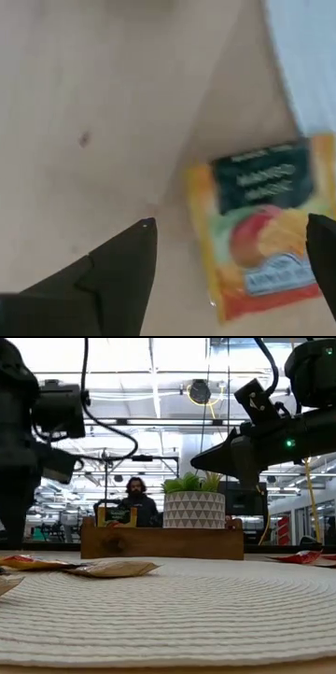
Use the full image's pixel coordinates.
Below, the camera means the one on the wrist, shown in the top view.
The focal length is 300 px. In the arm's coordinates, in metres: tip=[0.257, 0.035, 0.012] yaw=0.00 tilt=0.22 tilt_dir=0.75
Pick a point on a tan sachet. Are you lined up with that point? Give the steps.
Tan sachet: pixel (266, 223)
Spot straight below the gripper: (221, 212)
Error right in the picture ≈ 0.018 m
Error up in the picture ≈ -0.006 m
Picture right, in the arm's axes = (cos(yaw), sin(yaw)) = (cos(0.00), sin(0.00)) = (1.000, 0.000)
Picture up, in the arm's axes = (-sin(yaw), cos(yaw)) = (0.000, 1.000)
Move = error right × picture right + error up × picture up = 0.018 × (1.000, 0.000) + (-0.006) × (0.000, 1.000) = (0.018, -0.006) m
Target = tip + move = (0.257, 0.035) + (0.018, -0.006) = (0.275, 0.029) m
Length of the move = √(0.018² + (-0.006)²) = 0.019 m
Lined up (within 0.02 m)? 0.019 < 0.02, so yes
